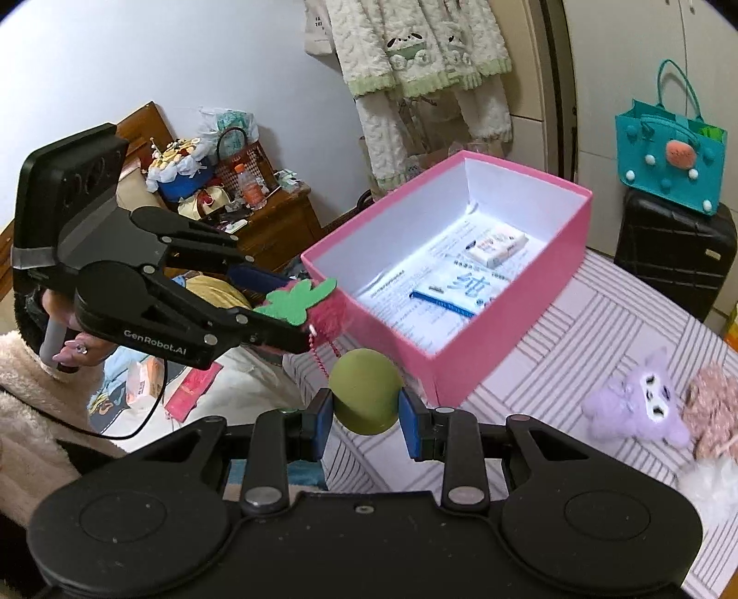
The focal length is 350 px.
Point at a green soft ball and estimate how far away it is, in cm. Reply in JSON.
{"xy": [365, 383], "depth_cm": 14.1}
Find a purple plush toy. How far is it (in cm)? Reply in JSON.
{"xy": [636, 406], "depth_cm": 22.5}
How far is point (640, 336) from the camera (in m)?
0.294
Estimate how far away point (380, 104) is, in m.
0.858
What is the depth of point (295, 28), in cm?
102.3
